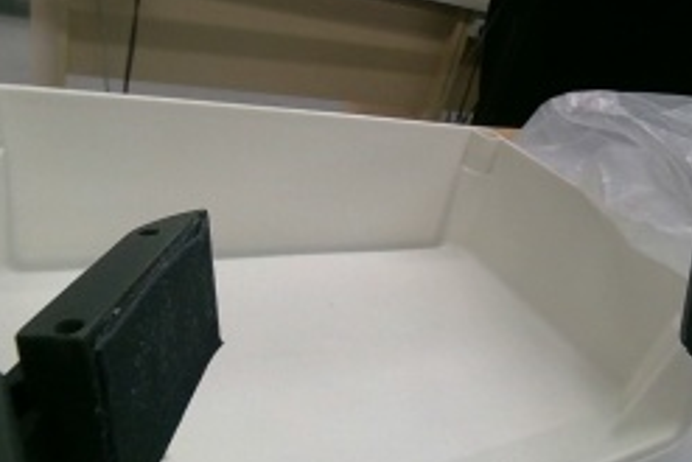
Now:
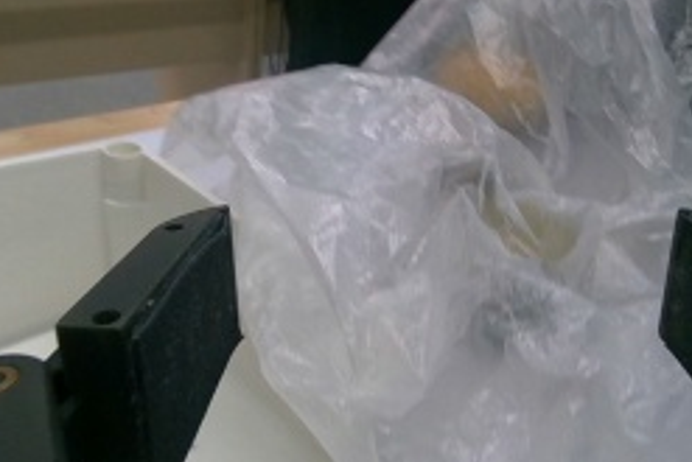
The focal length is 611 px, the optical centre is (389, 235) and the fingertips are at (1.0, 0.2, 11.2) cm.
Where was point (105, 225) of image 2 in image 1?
[455, 185]
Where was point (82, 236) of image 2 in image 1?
[431, 190]
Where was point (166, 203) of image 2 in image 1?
[508, 178]
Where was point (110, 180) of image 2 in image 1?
[471, 153]
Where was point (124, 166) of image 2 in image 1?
[485, 145]
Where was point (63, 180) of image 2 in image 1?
[432, 143]
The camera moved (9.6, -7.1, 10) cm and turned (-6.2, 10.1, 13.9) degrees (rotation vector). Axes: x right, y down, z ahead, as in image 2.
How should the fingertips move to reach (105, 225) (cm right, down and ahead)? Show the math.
Same point in image 1: (455, 185)
Lens distortion: small
With the camera's turn undone = (455, 185) rotated by (6.2, -10.1, -13.9) degrees = (326, 117)
Shift in x = 326 - 105 = 221 px
Pixels from centre = 326 - 389 = -63 px
Depth = (focal length · move right - pixels from centre · move ahead) / shift = (611 · 9.6 - (-63) · 10) / 221 = (5865.6 - (-630)) / 221 = 6495.6 / 221 = 29.4 cm
Right of the camera = (x - centre x) · depth / focal length = (105 - 389) · 29.4 / 611 = -13.7 cm
Down from the camera = (y - centre y) · depth / focal length = (225 - 235) · 29.4 / 611 = -0.5 cm
Offset = (right, down, depth) - fingertips = (-13.7, -0.5, 29.4) - (1.0, 0.2, 11.2) = (-14.7, -0.7, 18.2) cm
Between the fingers? no
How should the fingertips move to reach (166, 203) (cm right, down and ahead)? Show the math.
Same point in image 1: (508, 178)
Lens distortion: small
With the camera's turn undone = (508, 178) rotated by (6.2, -10.1, -13.9) degrees = (376, 98)
Shift in x = 376 - 166 = 210 px
Pixels from centre = 376 - 389 = -13 px
Depth = (focal length · move right - pixels from centre · move ahead) / shift = (611 · 9.6 - (-13) · 10) / 210 = (5865.6 - (-130)) / 210 = 5995.6 / 210 = 28.6 cm
Right of the camera = (x - centre x) · depth / focal length = (166 - 389) · 28.6 / 611 = -10.4 cm
Down from the camera = (y - centre y) · depth / focal length = (203 - 235) · 28.6 / 611 = -1.5 cm
Offset = (right, down, depth) - fingertips = (-10.4, -1.5, 28.6) - (1.0, 0.2, 11.2) = (-11.4, -1.7, 17.4) cm
Between the fingers? no
